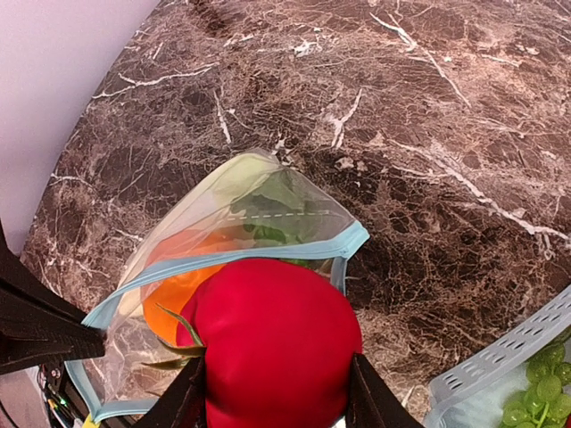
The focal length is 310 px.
real distance the point at (x=452, y=283) to the point at (x=80, y=105) (cm) ... 62.1
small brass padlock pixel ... small brass padlock not found
pixel of the red tomato ... (x=272, y=331)
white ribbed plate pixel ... not visible
